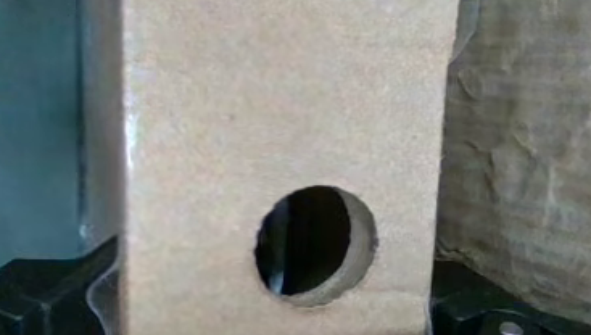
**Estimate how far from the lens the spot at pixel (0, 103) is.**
~260 mm

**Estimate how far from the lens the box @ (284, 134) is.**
~113 mm

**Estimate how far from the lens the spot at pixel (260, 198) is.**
~114 mm

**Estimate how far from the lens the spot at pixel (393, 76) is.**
~117 mm

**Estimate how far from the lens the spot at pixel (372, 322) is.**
~122 mm

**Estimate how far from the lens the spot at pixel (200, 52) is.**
~107 mm

